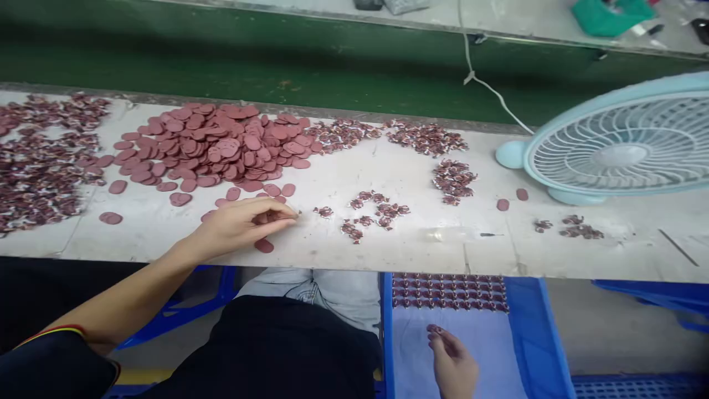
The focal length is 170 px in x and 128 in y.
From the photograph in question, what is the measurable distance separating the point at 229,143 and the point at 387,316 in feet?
1.952

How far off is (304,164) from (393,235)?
251mm

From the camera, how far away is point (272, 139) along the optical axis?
1.063 feet

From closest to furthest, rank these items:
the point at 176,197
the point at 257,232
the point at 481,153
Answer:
the point at 257,232
the point at 176,197
the point at 481,153

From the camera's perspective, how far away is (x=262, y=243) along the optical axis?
0.306m

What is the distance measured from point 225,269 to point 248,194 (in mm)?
808

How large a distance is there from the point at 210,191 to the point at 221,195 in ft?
0.080

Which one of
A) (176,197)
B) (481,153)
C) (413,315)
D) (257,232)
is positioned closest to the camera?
(257,232)

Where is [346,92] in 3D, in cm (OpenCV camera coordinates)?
(-0.7, -35.1, 41.1)

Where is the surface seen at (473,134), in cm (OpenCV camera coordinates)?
(28.1, -20.9, 39.5)

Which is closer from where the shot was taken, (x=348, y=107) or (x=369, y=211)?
(x=369, y=211)

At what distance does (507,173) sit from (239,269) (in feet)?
3.770

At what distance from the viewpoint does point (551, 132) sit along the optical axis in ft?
0.932

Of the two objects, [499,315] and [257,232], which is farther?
[499,315]

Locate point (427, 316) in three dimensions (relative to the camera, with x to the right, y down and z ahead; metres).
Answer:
(0.225, 0.433, 0.500)

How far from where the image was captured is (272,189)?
32.9 cm

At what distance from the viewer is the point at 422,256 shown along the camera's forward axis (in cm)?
31.7

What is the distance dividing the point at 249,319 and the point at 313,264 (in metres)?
0.310

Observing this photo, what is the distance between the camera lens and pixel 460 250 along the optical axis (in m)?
0.326

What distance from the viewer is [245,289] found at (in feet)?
1.320

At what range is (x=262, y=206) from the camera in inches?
8.95

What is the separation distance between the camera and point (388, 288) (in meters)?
0.426

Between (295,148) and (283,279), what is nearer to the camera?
(295,148)
